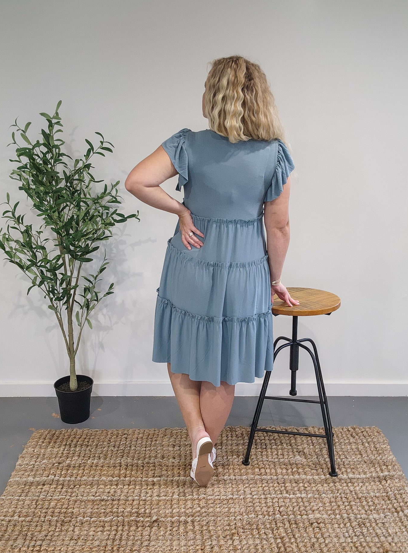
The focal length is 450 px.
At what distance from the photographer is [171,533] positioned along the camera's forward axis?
1.64 m

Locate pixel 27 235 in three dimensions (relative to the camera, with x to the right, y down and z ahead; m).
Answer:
(-0.87, -0.20, 2.19)

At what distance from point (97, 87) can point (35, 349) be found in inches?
60.1

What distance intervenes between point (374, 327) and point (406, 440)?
66 centimetres

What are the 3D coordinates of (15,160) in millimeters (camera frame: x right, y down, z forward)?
(-845, -518, 2000)

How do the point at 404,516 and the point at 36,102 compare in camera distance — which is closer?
the point at 404,516

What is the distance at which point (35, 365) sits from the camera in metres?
2.67

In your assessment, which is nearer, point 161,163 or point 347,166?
point 161,163

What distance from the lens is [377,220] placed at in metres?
2.53

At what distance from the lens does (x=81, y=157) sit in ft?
7.96

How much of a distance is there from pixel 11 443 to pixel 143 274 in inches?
42.7

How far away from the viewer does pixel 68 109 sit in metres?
2.37

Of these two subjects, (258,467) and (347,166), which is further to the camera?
(347,166)

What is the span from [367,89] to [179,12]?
106 cm

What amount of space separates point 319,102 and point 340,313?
119 centimetres

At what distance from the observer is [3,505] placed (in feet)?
5.75

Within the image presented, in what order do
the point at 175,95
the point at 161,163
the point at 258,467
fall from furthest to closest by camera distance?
the point at 175,95, the point at 258,467, the point at 161,163

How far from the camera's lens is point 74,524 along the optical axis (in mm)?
1671

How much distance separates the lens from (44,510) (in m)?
1.74

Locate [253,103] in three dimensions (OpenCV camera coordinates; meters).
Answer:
(0.17, -0.60, 1.54)

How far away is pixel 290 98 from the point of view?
2.38 metres

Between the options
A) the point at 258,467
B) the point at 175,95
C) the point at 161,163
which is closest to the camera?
the point at 161,163

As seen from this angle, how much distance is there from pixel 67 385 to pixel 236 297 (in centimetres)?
129
